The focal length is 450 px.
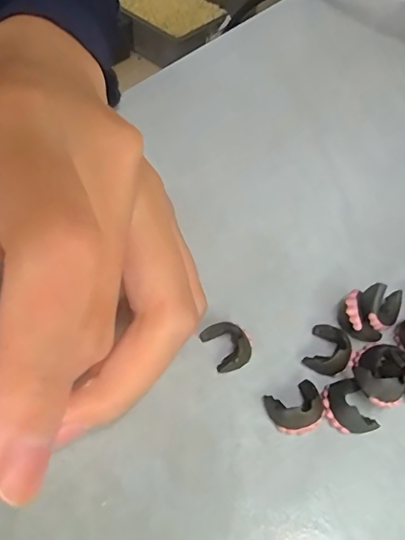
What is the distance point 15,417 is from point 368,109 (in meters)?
0.205

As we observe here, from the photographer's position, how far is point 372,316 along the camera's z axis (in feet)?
0.461

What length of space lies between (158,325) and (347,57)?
198 mm

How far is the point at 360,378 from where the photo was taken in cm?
13.0

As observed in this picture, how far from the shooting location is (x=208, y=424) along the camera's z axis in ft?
0.418

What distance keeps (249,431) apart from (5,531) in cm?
7.0

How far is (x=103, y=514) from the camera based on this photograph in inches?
4.40

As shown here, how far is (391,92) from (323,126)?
1.67 inches

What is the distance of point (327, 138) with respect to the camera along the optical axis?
20.3 centimetres

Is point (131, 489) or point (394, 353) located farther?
point (394, 353)

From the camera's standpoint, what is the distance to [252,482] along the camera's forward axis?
11.9 centimetres

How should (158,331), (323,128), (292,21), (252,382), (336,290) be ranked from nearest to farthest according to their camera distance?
(158,331), (252,382), (336,290), (323,128), (292,21)

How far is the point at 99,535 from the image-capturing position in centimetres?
10.9

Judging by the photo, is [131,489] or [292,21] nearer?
[131,489]

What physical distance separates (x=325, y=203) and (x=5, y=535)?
15.4 centimetres

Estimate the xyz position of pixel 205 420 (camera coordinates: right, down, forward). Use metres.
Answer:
(0.001, 0.044, 0.128)

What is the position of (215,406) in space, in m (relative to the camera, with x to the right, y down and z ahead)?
(0.004, 0.040, 0.131)

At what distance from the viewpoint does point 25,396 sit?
6.9 cm

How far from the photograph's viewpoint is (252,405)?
0.131 metres

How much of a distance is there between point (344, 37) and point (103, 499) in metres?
0.244

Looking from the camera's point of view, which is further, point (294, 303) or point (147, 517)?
point (294, 303)

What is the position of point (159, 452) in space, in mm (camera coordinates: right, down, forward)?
(-12, 51, 121)

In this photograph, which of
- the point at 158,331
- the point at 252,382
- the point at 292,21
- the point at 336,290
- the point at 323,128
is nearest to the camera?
the point at 158,331
